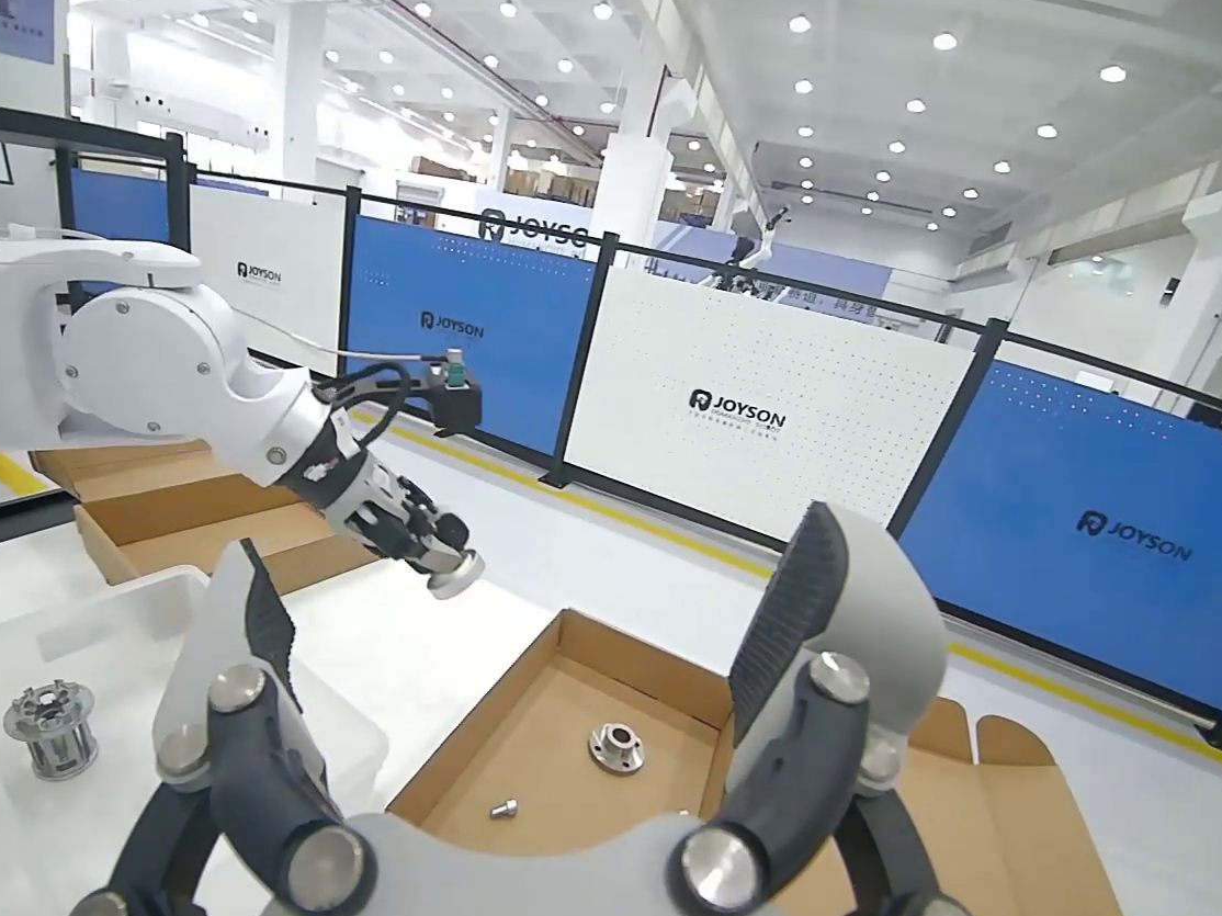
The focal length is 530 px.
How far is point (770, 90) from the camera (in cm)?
413.3
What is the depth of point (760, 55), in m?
3.66
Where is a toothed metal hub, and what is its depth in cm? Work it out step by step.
Pixel: (55, 742)
Edge pixels: (46, 684), (53, 780)
Apparent size = √((53 - 46)² + (780 - 684)²) = 96 px
Physical size ≈ 7.0 cm
Distance = focal length × physical size / apparent size = 530 × 7.0 / 96 = 38.6 cm
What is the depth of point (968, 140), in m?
3.98
